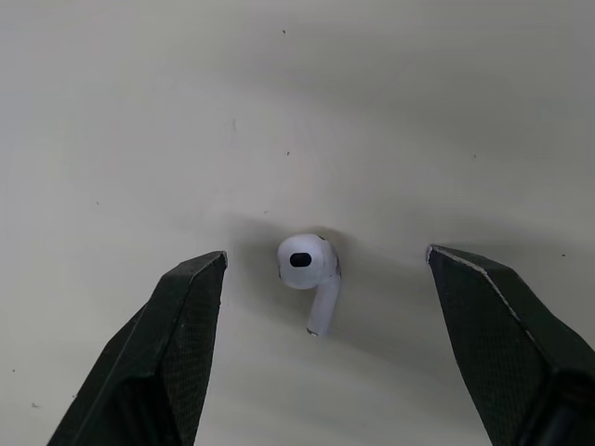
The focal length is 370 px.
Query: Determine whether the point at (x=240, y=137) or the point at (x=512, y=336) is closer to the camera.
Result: the point at (x=512, y=336)
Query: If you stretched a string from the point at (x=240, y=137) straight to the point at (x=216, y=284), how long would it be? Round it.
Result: 2 inches
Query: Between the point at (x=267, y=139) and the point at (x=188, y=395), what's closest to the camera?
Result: the point at (x=188, y=395)
